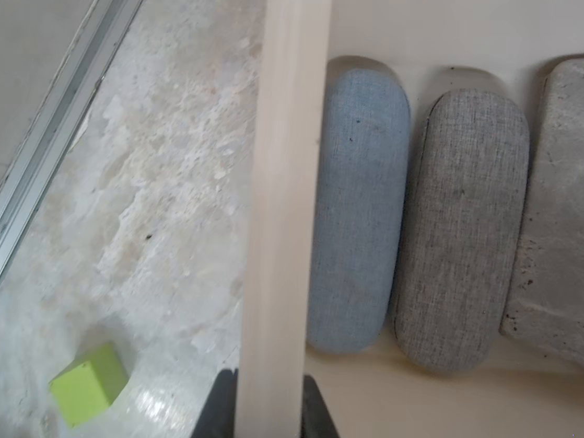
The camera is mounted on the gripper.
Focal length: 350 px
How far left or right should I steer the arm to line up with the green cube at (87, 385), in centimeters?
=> left: 10.4
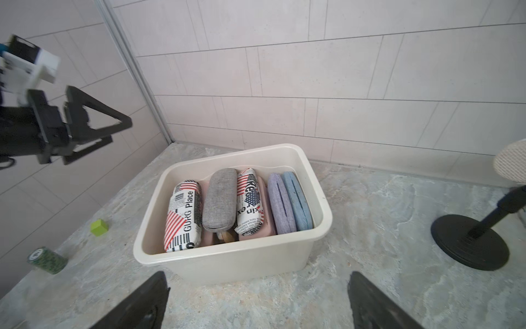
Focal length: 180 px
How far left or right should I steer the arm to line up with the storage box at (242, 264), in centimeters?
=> left: 2.5
